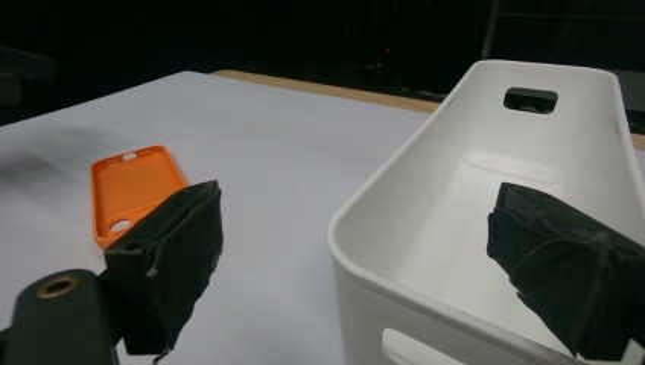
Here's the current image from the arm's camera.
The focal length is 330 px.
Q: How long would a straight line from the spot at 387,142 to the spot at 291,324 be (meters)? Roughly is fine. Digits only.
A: 0.24
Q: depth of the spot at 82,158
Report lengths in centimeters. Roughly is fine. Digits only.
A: 37
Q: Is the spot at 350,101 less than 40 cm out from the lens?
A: no
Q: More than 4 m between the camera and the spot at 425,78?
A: no
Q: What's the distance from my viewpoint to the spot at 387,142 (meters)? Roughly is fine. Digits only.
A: 0.37
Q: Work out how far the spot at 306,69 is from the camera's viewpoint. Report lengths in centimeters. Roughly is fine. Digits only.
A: 162
